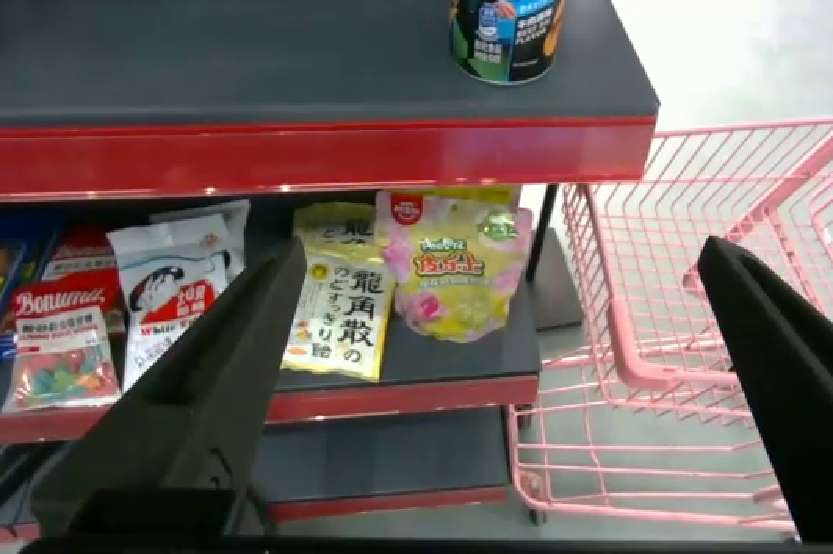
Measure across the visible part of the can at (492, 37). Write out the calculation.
Physical size ~ 6.2 cm
Endpoints: (450, 37), (558, 37)
Size in pixels = 558 - 450 = 108 px
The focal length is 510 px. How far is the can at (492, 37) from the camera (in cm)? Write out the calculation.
Depth = focal length * physical size / size in pixels = 510 * 6.2 / 108 = 29.3 cm
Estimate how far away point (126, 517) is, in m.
0.061
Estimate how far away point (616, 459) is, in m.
1.076
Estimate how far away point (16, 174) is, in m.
0.283
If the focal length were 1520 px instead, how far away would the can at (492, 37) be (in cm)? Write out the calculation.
Depth = focal length * physical size / size in pixels = 1520 * 6.2 / 108 = 87.3 cm
